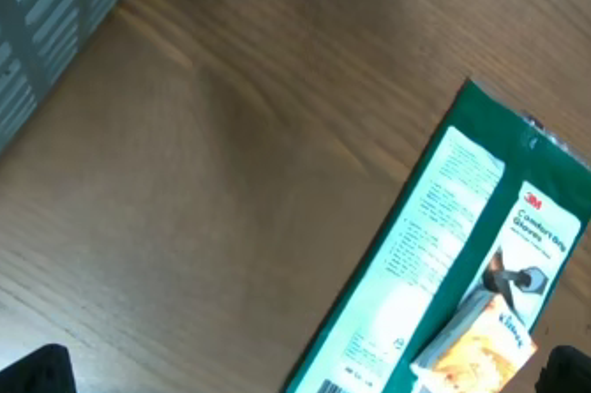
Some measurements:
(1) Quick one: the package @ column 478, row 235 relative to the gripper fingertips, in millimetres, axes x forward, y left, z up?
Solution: 309, -120, -9
